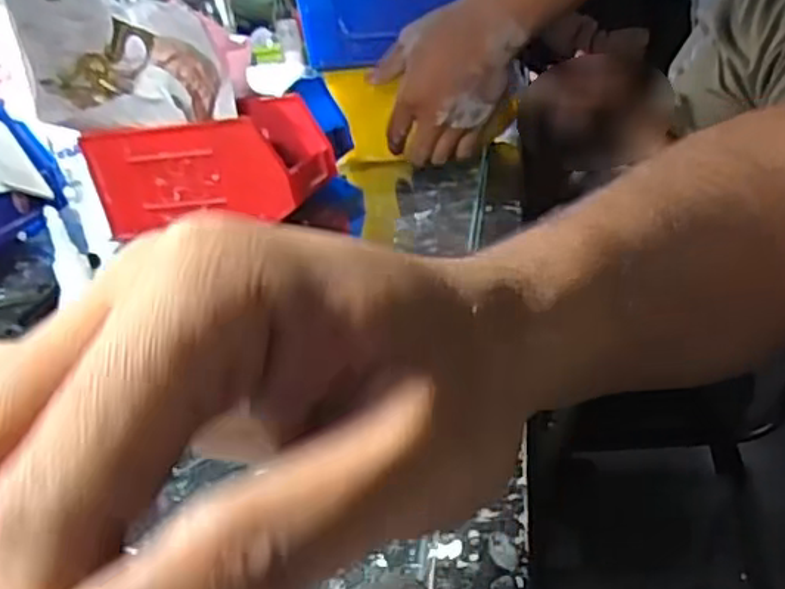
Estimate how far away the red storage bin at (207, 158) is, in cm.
66.2
